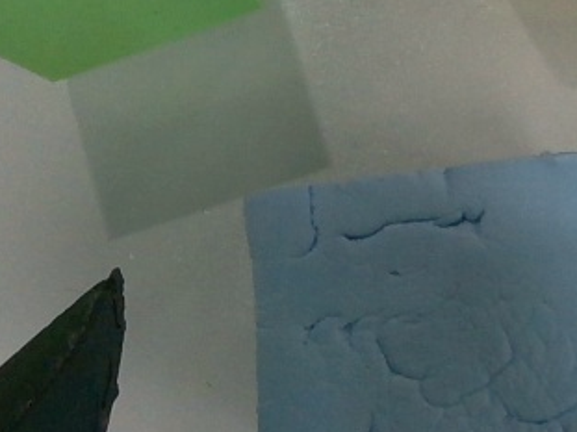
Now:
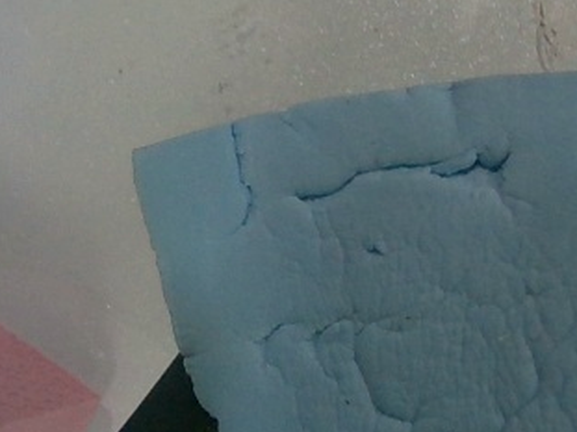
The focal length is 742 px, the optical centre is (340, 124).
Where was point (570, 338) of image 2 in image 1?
moved
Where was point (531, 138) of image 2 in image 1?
moved
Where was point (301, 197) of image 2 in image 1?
moved
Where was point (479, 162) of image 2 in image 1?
moved
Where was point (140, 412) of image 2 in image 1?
on the gripper
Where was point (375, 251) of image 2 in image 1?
moved
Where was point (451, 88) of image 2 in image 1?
moved
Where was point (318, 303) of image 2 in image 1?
moved
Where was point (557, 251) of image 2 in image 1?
moved
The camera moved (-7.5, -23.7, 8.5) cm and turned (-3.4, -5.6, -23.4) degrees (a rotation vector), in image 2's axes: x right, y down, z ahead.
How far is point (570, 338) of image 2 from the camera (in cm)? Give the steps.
In image 1: it moved, so can't triangulate
Depth ≈ 6.9 cm
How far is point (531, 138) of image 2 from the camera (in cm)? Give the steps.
In image 1: it moved, so can't triangulate
Depth ≈ 7.1 cm
